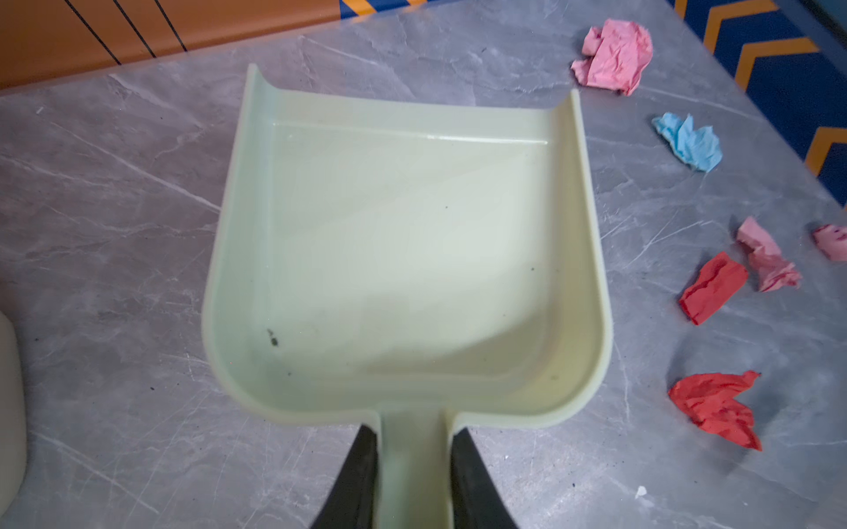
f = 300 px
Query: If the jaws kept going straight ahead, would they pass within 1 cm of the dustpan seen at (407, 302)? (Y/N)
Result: N.
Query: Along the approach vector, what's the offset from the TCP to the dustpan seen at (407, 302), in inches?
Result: 1.3
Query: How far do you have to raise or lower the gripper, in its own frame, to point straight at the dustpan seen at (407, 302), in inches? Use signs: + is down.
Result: -0.9
